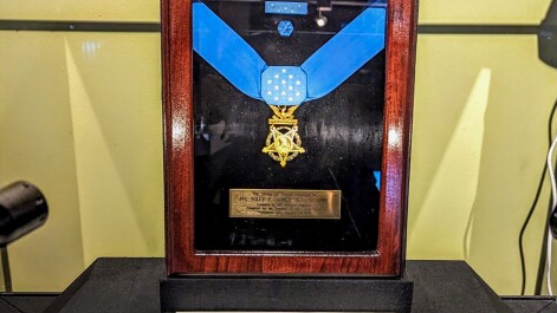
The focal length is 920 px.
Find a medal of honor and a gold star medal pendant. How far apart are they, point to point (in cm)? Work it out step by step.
Medal of honor: at (287, 77), depth: about 83.3 cm
Gold star medal pendant: at (283, 136), depth: about 84.2 cm
Gap in the image plane: about 5.3 cm
Depth gap = 84.2 - 83.3 = 0.9 cm
Straight-line distance = sqrt(gap in the image plane^2 + depth gap^2) = sqrt(5.3^2 + 0.9^2) = 5.4 cm
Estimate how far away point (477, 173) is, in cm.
102.3
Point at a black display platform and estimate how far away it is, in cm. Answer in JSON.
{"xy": [285, 294], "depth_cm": 86.4}
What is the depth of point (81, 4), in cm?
94.6
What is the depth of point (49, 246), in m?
1.03
